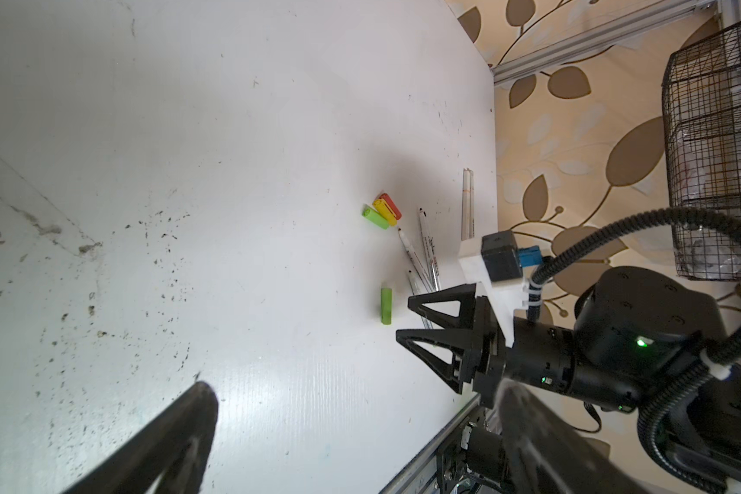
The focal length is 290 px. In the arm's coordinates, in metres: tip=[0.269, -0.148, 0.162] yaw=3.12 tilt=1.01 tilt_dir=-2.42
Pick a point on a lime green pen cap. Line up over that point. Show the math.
Lime green pen cap: pixel (369, 213)
Going straight down, the gripper lands at: (180, 340)
Offset right in the image ≈ 0.183 m
Offset up in the image ≈ 0.106 m
Image right, in the arm's axes = (cos(yaw), sin(yaw)) = (cos(3.12), sin(3.12)) = (-1.000, 0.022)
Image up, in the arm's axes = (-sin(yaw), cos(yaw)) = (-0.022, -1.000)
Move = offset right · image right + offset up · image up = 0.183 · (-1.000, 0.022) + 0.106 · (-0.022, -1.000) = (-0.185, -0.102) m
Goal = tip + move = (0.269, -0.148) + (-0.185, -0.102) = (0.084, -0.250) m
Distance to move = √((-0.185)² + (-0.102)²) = 0.211 m
Lined up to begin with (within 0.02 m)? 0.211 ≥ 0.02, so no
